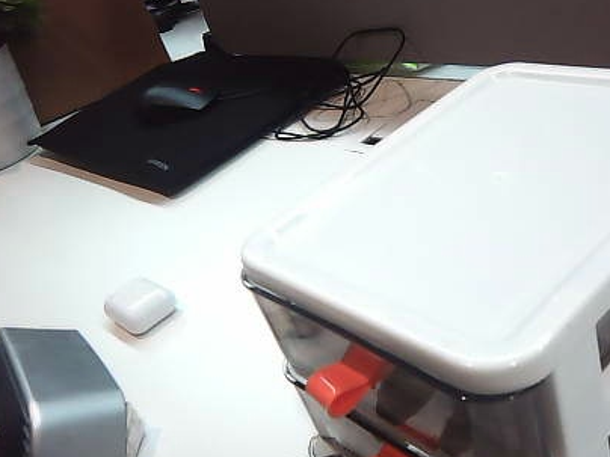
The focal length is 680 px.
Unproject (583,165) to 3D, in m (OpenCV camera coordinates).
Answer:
(0.096, -0.022, 0.234)

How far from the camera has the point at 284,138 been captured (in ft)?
2.462

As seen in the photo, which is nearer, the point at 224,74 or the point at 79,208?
the point at 79,208

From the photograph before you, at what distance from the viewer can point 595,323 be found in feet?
0.599

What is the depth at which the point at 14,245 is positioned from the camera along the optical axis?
0.737 meters

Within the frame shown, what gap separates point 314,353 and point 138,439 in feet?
0.713

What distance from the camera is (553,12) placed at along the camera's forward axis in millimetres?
597

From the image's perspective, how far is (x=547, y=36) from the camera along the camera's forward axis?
61.5 cm

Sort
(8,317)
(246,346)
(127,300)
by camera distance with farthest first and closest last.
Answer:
(8,317) > (127,300) > (246,346)

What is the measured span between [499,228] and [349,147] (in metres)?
0.470

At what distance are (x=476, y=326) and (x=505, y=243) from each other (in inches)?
1.50

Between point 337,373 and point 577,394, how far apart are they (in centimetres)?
7.7

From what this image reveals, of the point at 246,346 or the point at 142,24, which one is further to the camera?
the point at 142,24

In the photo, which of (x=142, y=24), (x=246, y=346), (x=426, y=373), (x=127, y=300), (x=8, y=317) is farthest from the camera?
(x=142, y=24)

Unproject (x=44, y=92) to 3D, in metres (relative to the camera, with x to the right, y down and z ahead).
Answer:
(-0.369, -0.191, 1.027)

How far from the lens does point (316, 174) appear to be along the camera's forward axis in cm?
65.5

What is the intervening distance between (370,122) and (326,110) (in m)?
0.079

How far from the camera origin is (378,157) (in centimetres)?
28.8

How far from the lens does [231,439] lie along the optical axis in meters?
0.402

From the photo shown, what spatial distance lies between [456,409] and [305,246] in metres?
0.085

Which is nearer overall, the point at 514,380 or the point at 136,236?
the point at 514,380

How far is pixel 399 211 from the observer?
0.813 feet

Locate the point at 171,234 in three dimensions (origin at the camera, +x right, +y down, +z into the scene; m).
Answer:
(-0.123, 0.006, 0.645)
